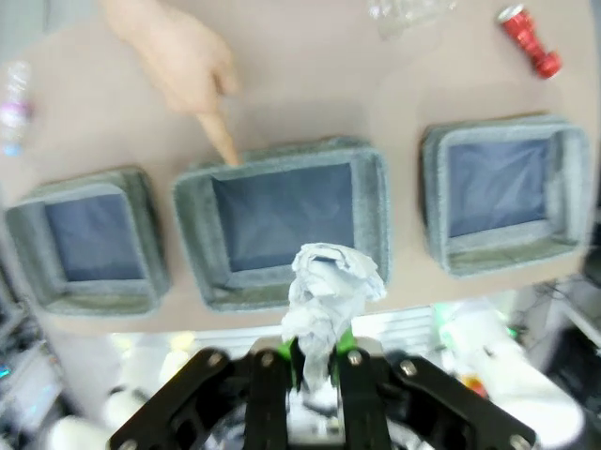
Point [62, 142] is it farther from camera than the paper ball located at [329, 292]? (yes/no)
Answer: Yes.
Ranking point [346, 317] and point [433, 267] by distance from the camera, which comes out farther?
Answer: Point [433, 267].
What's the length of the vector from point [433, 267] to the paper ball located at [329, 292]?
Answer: 0.488 metres.
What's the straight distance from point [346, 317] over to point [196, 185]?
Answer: 0.411 metres.
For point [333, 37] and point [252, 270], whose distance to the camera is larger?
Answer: Point [252, 270].
